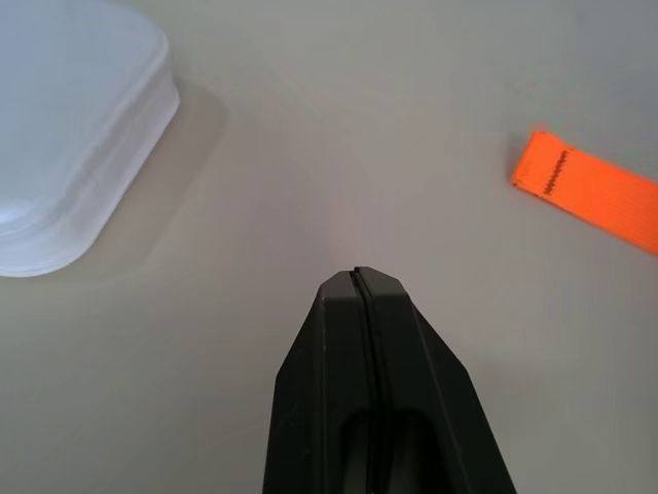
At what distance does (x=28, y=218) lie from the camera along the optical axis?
0.09 m

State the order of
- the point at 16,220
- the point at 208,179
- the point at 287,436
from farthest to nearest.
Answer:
the point at 208,179 > the point at 16,220 > the point at 287,436

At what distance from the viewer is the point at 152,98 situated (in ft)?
0.39

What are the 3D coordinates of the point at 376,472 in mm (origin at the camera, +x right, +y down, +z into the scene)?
(8, 34, 61)

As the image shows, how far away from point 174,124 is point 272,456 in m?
0.12

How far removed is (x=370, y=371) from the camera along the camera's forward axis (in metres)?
0.06

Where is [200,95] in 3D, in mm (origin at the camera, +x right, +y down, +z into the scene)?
(-44, -55, 145)

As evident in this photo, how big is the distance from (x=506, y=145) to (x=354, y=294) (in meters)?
0.12

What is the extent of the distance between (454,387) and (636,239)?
0.14 metres

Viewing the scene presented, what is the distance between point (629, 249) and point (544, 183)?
0.135 ft

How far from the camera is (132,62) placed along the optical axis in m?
0.11

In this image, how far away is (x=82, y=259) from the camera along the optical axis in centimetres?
11.6

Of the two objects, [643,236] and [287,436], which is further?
[643,236]

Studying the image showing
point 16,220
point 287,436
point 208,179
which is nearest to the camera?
point 287,436

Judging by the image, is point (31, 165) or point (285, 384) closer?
point (285, 384)

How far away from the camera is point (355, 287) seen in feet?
0.26

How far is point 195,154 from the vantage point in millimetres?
135

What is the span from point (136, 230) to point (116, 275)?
1.5 cm

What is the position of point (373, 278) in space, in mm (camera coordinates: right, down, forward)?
(11, 7, 85)

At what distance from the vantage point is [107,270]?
115 mm

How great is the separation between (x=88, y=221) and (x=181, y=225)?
0.082 feet

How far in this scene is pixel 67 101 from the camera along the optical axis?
10.3cm

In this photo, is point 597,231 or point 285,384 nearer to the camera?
point 285,384
